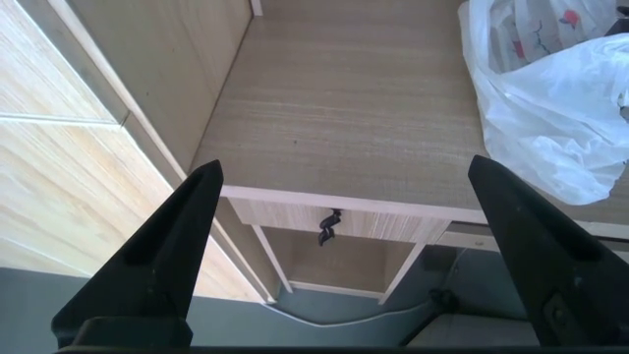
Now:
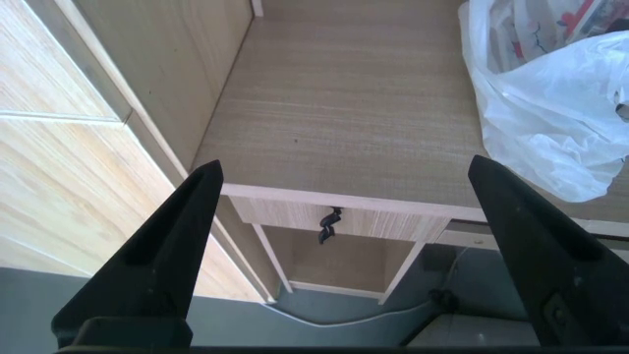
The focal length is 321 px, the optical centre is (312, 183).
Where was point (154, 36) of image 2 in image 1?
[152, 37]
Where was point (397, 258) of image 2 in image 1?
[397, 259]
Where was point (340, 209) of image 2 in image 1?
[340, 211]
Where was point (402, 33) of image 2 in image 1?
[403, 33]
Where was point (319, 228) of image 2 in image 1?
[319, 230]
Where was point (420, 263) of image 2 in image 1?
[420, 263]
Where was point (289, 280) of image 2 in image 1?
[289, 281]
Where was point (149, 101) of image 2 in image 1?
[147, 103]
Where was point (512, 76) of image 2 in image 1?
[515, 76]
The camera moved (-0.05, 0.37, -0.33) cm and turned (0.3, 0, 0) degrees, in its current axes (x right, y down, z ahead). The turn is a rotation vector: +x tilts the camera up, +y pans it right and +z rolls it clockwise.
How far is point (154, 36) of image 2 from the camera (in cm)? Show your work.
In image 1: (152, 37)
Lens distortion: small
With the camera's turn undone = (152, 37) rotated by (-0.3, 0, 0) degrees = (152, 39)
Disparity in y = 39 − 36 = 3 px, too small to triangulate
Depth ≈ 28.1 cm
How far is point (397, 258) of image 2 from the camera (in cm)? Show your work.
In image 1: (397, 259)
Lens distortion: small
With the camera's turn undone = (397, 259) rotated by (-0.3, 0, 0) degrees = (397, 261)
Disparity in y = 261 − 258 = 3 px, too small to triangulate
Depth ≈ 66.7 cm
